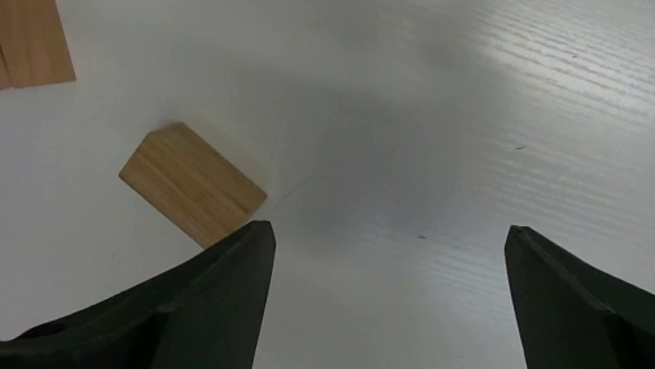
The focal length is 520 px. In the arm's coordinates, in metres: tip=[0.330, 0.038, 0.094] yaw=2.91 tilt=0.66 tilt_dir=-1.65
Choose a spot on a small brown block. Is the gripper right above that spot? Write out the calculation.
Small brown block: at (174, 170)
Spot straight below the gripper: (413, 164)
Error right in the picture ~ -0.110 m
Error up in the picture ~ 0.000 m
Picture right, in the arm's axes = (cos(yaw), sin(yaw)) = (cos(2.91), sin(2.91)) = (-0.973, 0.230)
Picture up, in the arm's axes = (-sin(yaw), cos(yaw)) = (-0.230, -0.973)
Move = error right * picture right + error up * picture up = -0.110 * (-0.973, 0.230) + 0.000 * (-0.230, -0.973) = (0.107, -0.025) m
New position = tip + move = (0.330, 0.038) + (0.107, -0.025) = (0.437, 0.013) m
Length of the move = sqrt(0.107**2 + (-0.025)**2) = 0.110 m
Lined up (within 0.02 m)? 0.110 >= 0.02, so no
